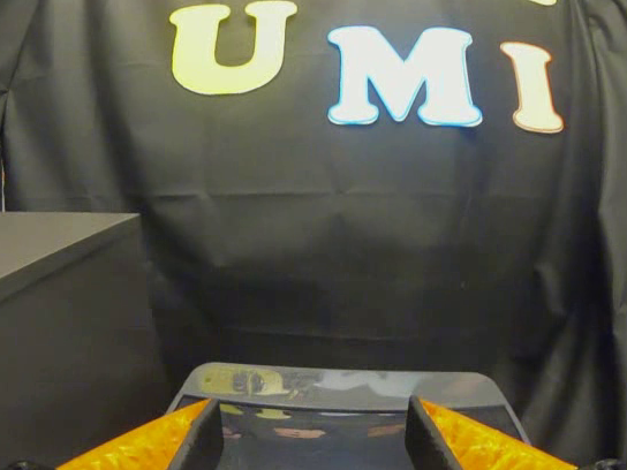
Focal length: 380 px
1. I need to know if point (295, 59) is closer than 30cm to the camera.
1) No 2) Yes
1)
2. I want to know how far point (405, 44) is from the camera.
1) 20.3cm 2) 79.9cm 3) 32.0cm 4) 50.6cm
2)
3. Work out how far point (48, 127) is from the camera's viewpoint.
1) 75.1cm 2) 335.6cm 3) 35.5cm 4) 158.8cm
1)
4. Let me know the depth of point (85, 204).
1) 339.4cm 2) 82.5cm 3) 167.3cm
2)
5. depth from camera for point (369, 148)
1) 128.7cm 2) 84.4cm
2)
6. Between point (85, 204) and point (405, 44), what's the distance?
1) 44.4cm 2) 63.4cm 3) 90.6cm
3)
